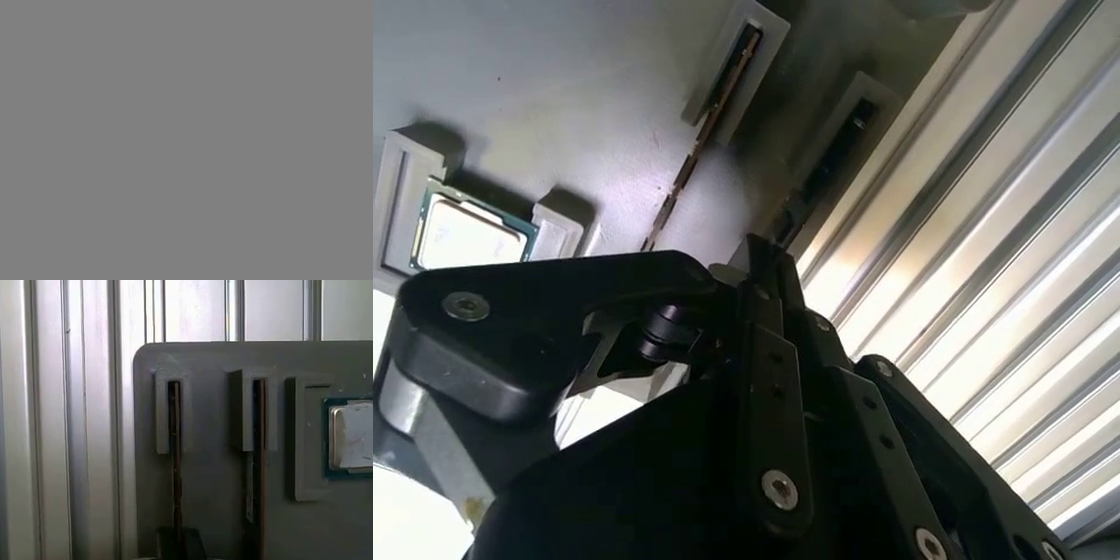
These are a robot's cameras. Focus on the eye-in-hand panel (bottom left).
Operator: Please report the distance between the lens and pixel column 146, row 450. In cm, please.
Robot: 17.1 cm
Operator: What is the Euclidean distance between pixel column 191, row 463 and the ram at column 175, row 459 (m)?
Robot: 0.010 m
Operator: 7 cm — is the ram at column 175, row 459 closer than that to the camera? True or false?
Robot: false
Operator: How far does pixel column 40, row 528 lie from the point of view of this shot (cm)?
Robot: 17.3 cm
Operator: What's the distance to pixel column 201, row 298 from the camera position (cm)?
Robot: 17.9 cm
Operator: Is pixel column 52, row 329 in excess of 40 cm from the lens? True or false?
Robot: false
